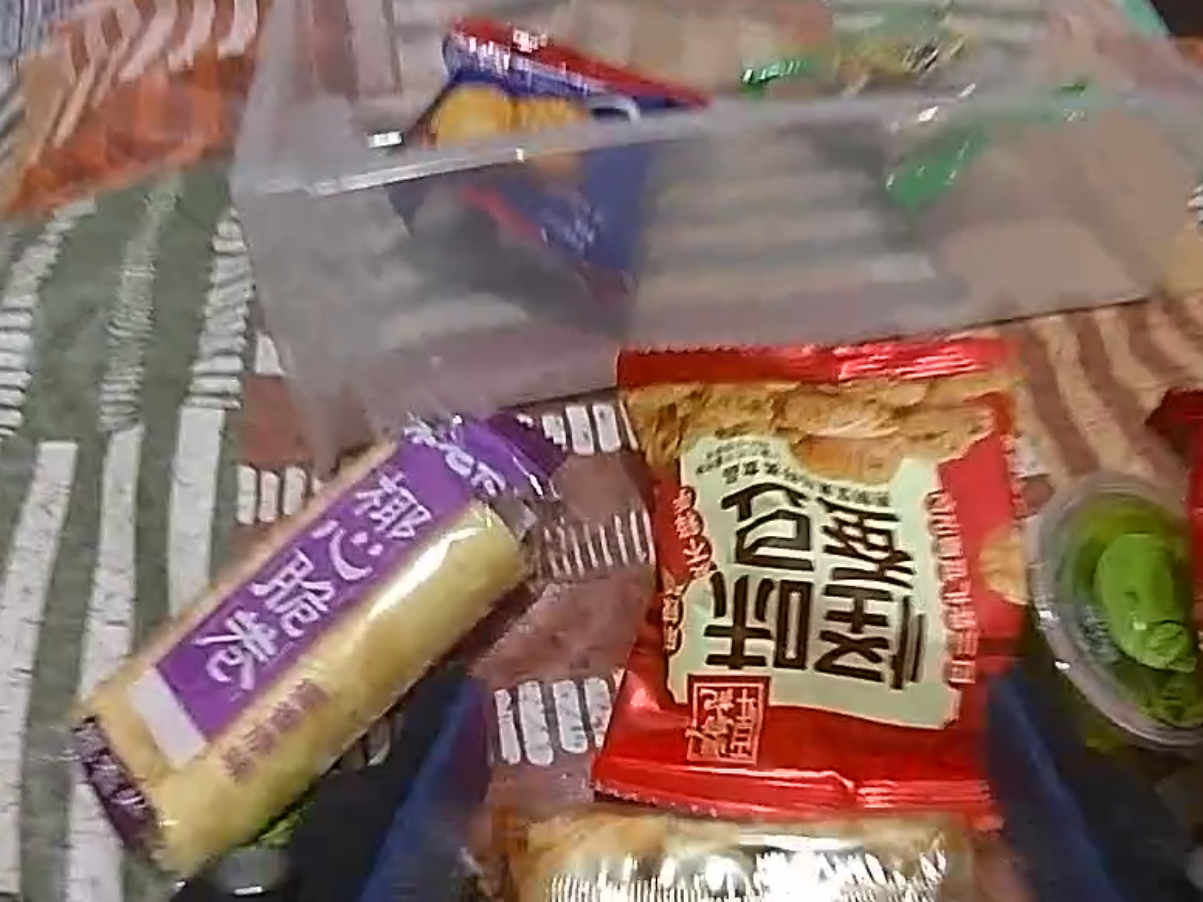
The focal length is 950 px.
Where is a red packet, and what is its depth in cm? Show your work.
Position in the image: (819, 572)
Opposite edges: (656, 567), (1018, 580)
Apparent span = √((1018 − 656)² + (580 − 567)²) = 362 px
True span ≈ 6.6 cm
Depth = focal length × true span ÷ apparent span = 950 × 6.6 ÷ 362 = 17.3 cm
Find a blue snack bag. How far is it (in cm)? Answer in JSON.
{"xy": [555, 138], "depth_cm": 17.5}
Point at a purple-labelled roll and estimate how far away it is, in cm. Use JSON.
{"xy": [338, 634], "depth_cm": 16.2}
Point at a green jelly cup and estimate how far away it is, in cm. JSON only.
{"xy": [1129, 619], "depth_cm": 16.4}
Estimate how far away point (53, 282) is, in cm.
22.5
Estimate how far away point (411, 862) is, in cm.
8.5
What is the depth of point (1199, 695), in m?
0.160
